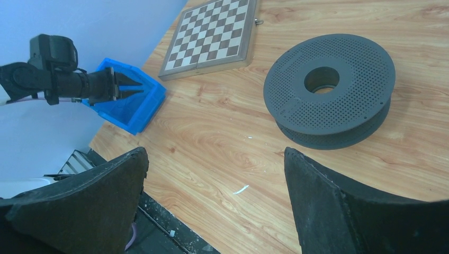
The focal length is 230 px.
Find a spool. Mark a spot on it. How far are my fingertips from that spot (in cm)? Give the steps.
Where the fingertips would meet: at (213, 153), depth ≈ 14.9 cm
Spool: at (331, 95), depth ≈ 35.2 cm
Forward = object depth - fingertip depth = 35.2 - 14.9 = 20.3 cm
Right of the fingertips ≈ 17.5 cm
Down from the fingertips ≈ -6.5 cm
Distance = √(forward² + right² + down²) = √(20.3² + 17.5² + (-6.5)²) = 27.6 cm
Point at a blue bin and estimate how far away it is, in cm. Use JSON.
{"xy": [128, 112], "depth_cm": 65.0}
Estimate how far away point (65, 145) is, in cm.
72.4
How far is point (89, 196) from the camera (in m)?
0.084
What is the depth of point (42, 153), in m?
0.682
